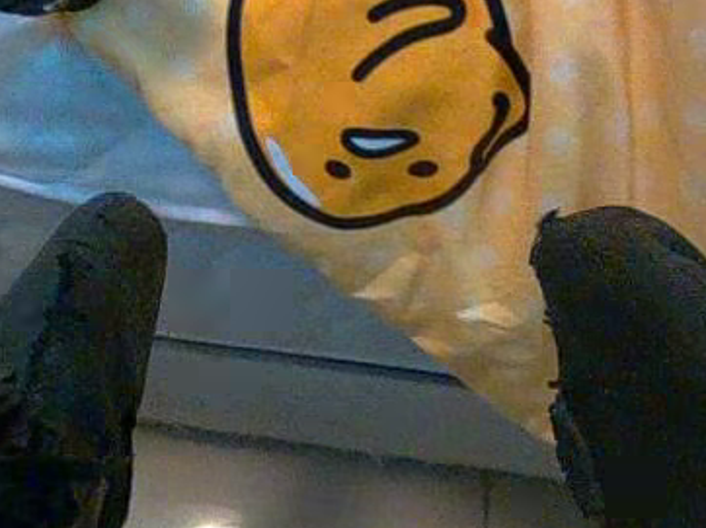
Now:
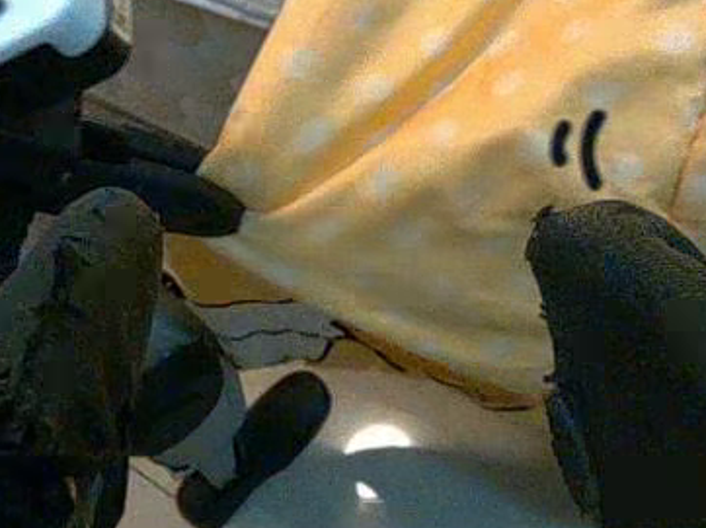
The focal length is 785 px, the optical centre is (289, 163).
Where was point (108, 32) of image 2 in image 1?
moved
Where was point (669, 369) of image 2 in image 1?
on the gripper
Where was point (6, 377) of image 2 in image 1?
on the gripper
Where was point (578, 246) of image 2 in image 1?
on the gripper
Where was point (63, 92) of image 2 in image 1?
moved
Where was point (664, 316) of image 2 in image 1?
on the gripper
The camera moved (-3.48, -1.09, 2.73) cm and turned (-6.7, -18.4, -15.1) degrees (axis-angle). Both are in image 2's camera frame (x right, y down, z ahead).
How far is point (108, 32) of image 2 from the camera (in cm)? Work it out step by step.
Match in image 1: it moved, so can't triangulate
Estimated depth ≈ 18.0 cm
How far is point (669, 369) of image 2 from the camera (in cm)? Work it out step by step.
Match in image 1: it moves with the camera, so can't triangulate
Estimated depth ≈ 7.0 cm
